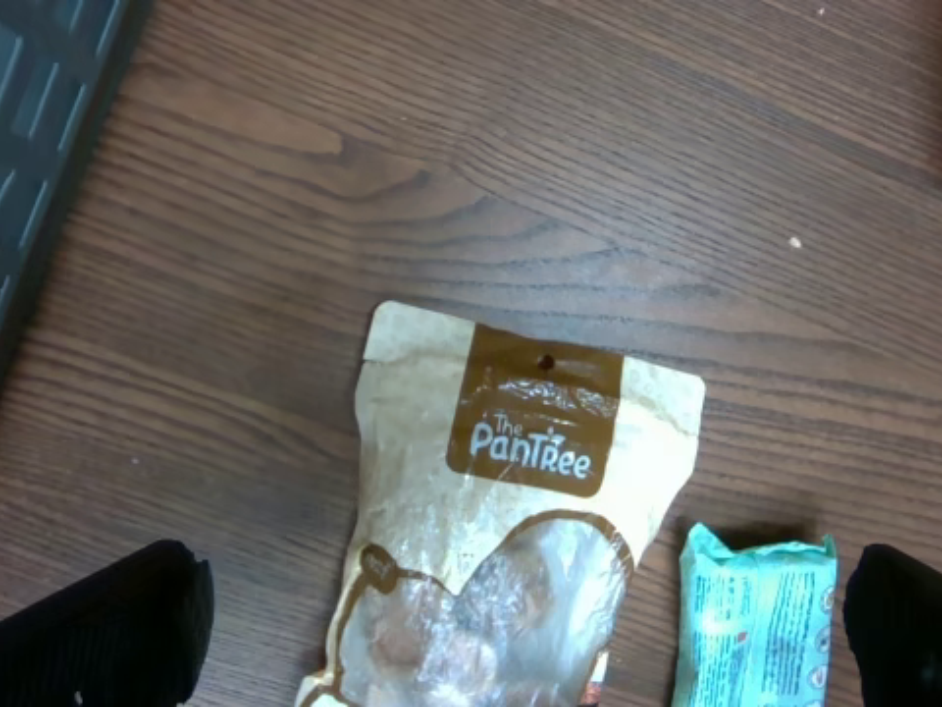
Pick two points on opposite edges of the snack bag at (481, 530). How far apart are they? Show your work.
True span ≈ 12.6 cm
Edge pixels: (360, 507), (637, 560)
Apparent span = √((637 − 360)² + (560 − 507)²) = 282 px
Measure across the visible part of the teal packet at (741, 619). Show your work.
True span ≈ 6.9 cm
Edge pixels: (681, 615), (828, 625)
Apparent span = √((828 − 681)² + (625 − 615)²) = 147 px
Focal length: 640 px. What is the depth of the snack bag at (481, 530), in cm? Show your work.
Depth = focal length × true span / apparent span = 640 × 12.6 / 282 = 28.6 cm
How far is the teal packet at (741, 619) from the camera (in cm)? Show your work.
Depth = focal length × true span / apparent span = 640 × 6.9 / 147 = 30.0 cm
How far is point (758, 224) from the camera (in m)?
0.308
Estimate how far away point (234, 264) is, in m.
0.278
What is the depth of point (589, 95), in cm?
29.4
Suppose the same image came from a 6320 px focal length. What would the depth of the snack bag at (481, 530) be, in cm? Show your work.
Depth = focal length × true span / apparent span = 6320 × 12.6 / 282 = 282.4 cm
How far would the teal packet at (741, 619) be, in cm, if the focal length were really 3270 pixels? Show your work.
Depth = focal length × true span / apparent span = 3270 × 6.9 / 147 = 153.5 cm
